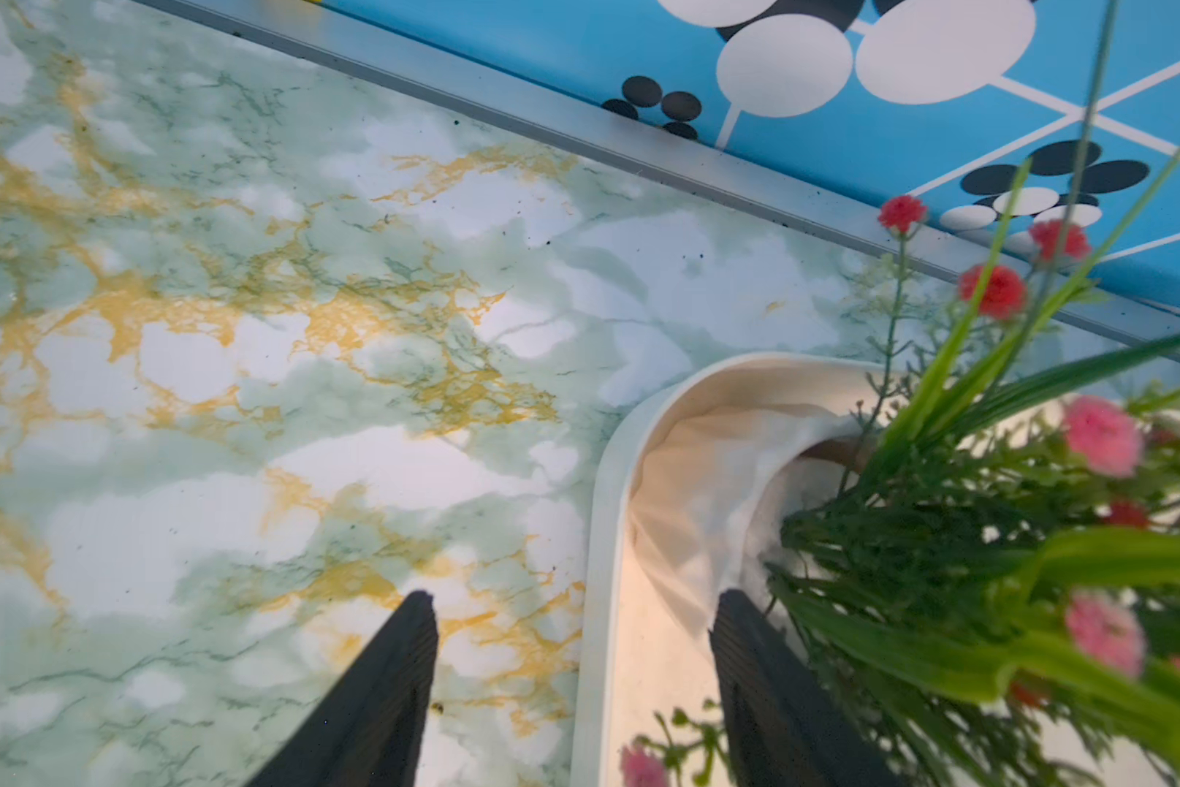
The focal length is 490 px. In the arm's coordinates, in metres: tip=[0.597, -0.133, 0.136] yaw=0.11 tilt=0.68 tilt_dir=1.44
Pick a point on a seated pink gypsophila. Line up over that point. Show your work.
Seated pink gypsophila: at (942, 557)
Spot straight below the gripper: (514, 522)
Offset right in the image: about 0.081 m
Offset up in the image: about 0.008 m, ignoring height (the point only appears below the landing spot because of the viewpoint)
Image right, in the arm's axes = (cos(yaw), sin(yaw)) = (cos(0.11), sin(0.11)) = (0.994, 0.110)
Image up, in the arm's axes = (-sin(yaw), cos(yaw)) = (-0.110, 0.994)
Move = offset right * image right + offset up * image up = 0.081 * (0.994, 0.110) + 0.008 * (-0.110, 0.994) = (0.080, 0.017) m
Target = tip + move = (0.597, -0.133) + (0.080, 0.017) = (0.677, -0.116) m
Distance to move = sqrt(0.080^2 + 0.017^2) = 0.082 m
Lined up before moving (within 0.02 m)? 0.082 >= 0.02, so no
